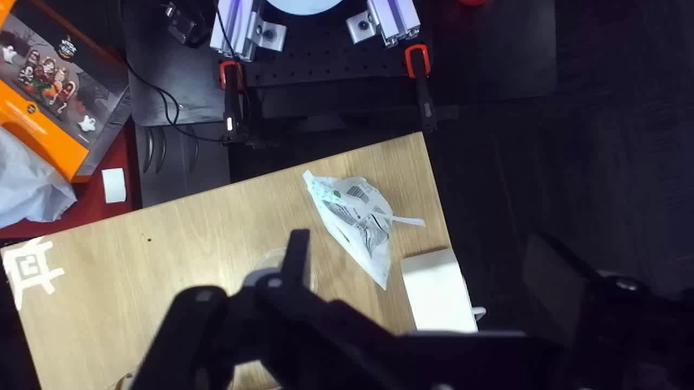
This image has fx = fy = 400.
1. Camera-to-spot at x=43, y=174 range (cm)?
77.3 centimetres
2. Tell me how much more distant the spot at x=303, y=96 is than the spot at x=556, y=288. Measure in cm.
43.6 centimetres
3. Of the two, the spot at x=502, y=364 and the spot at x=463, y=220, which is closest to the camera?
the spot at x=502, y=364
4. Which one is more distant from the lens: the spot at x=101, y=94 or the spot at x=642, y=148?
the spot at x=642, y=148
